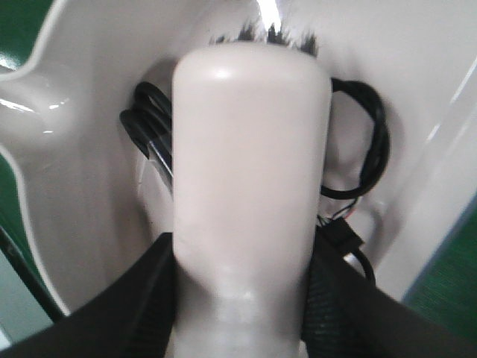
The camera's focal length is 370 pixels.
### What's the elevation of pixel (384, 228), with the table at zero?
Its height is 0.0 cm.

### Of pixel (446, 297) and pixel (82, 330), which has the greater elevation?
Pixel (82, 330) is higher.

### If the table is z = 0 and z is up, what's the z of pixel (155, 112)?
Its height is 3.8 cm.

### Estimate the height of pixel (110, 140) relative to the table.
It's 4.4 cm up.

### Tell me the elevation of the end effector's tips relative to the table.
The drop is 7.8 cm.

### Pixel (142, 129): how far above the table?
Its height is 4.4 cm.

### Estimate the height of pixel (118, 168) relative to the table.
It's 3.7 cm up.

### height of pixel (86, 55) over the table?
It's 6.4 cm up.

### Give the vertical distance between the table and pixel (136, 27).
Its height is 5.0 cm.

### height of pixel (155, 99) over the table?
It's 3.7 cm up.

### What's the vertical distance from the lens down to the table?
The camera is at 18.0 cm.

